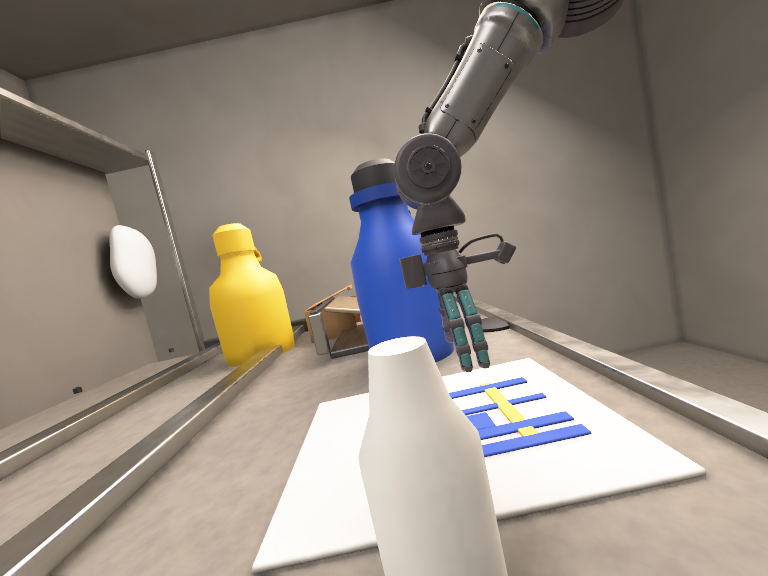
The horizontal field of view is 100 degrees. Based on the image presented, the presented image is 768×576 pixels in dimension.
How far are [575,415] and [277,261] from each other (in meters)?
1.958

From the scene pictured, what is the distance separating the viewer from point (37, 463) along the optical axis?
495 mm

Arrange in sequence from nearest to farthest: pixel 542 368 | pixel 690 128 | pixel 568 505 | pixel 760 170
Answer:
1. pixel 568 505
2. pixel 542 368
3. pixel 760 170
4. pixel 690 128

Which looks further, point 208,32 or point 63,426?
point 208,32

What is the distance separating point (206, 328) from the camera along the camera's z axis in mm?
2072

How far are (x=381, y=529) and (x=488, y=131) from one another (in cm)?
225.1

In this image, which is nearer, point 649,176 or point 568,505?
point 568,505

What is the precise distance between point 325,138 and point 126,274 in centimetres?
131.5

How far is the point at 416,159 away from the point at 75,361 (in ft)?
4.417

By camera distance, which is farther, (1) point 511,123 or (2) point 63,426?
(1) point 511,123

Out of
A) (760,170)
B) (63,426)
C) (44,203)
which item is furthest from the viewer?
(760,170)

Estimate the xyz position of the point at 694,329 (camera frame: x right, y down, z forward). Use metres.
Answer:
(1.959, 0.262, 2.032)

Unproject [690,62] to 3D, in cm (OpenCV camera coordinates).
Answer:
(163.9, -120.6, 172.3)

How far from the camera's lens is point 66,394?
1007mm

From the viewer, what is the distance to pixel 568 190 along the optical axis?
2.044 m

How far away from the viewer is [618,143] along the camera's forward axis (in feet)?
6.647

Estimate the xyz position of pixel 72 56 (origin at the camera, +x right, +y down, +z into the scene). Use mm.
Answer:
(-1775, -1319, 1835)

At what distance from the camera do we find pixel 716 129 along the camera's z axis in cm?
166.9

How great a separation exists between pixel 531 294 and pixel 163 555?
2.166m

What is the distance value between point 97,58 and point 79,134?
1376mm

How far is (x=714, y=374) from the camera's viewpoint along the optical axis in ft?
5.491

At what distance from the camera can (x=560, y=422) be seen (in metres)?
0.304

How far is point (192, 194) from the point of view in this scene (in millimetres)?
2003
